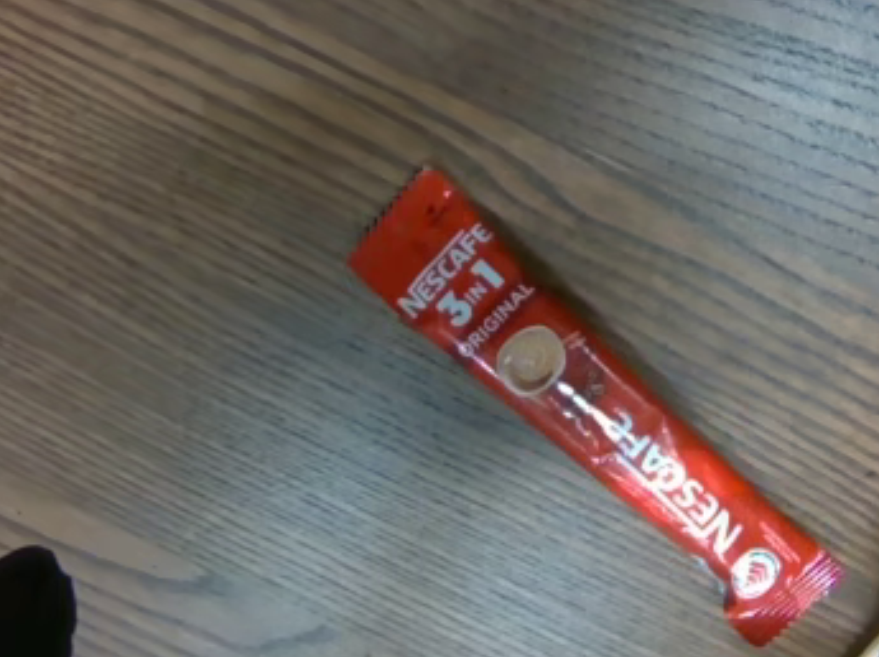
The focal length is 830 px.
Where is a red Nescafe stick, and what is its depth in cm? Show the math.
Location: (434, 261)
Edge pixels: (386, 210), (796, 615)
Size in pixels = √((796 − 386)² + (615 − 210)²) = 576 px
Real size ≈ 15.5 cm
Distance from the camera = focal length × real size ÷ size in pixels = 830 × 15.5 ÷ 576 = 22.3 cm
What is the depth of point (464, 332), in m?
0.210
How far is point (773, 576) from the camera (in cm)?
22.2
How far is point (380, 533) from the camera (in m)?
0.242
